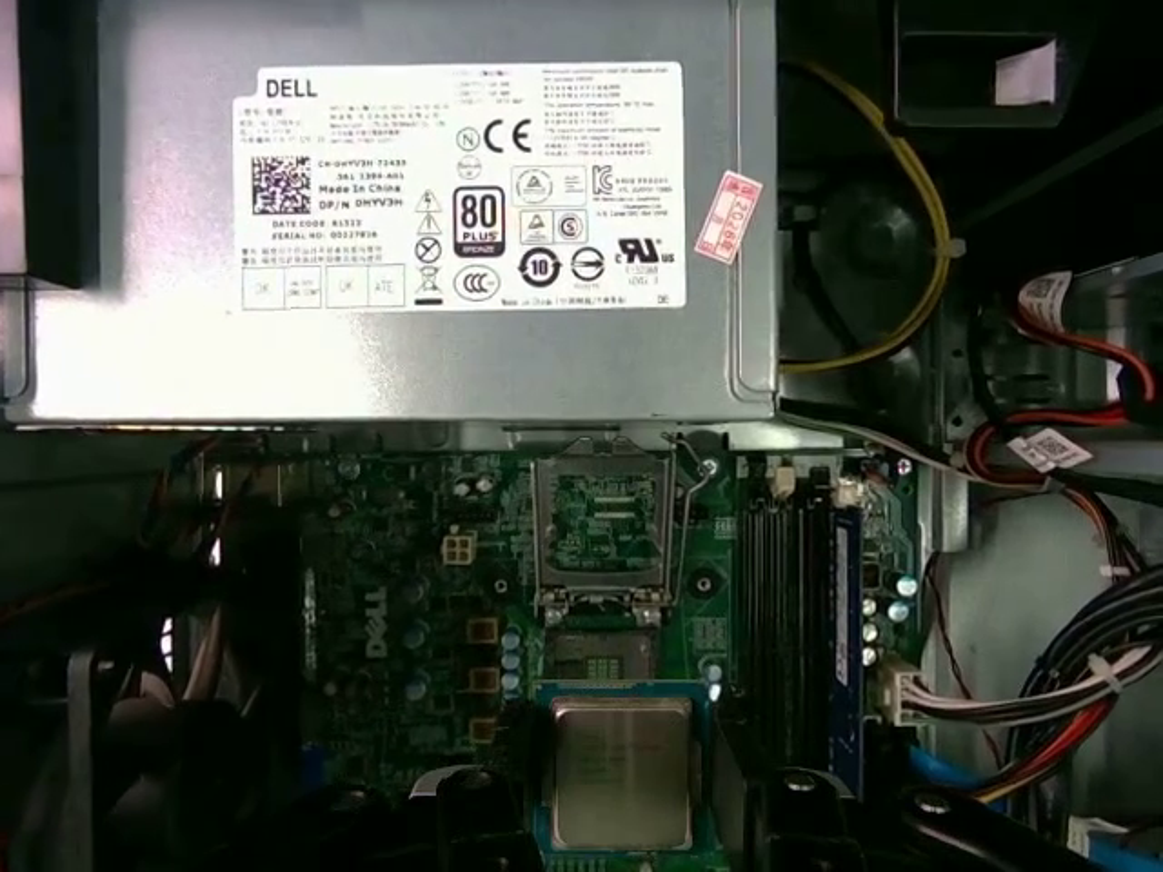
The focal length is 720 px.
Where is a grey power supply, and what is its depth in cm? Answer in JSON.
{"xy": [391, 218], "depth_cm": 12.3}
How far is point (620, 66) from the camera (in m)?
0.123
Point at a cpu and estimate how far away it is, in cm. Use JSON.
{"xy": [622, 772], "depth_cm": 15.1}
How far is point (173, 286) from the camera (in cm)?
12.3
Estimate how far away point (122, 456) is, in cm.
16.8
